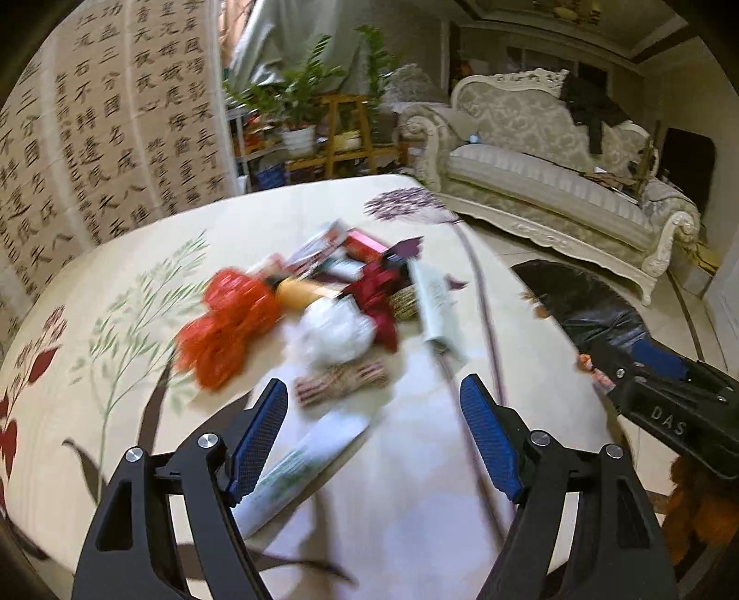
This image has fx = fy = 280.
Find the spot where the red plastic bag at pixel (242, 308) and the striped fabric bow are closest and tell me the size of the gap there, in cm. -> 4
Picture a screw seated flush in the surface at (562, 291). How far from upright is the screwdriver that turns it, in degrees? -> 68
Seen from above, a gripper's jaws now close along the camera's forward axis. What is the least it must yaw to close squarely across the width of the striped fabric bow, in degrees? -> 16
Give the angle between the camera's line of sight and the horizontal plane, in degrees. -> 42
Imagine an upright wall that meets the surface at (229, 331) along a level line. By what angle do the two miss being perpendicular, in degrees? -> 56
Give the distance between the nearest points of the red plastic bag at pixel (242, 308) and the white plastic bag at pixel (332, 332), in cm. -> 3
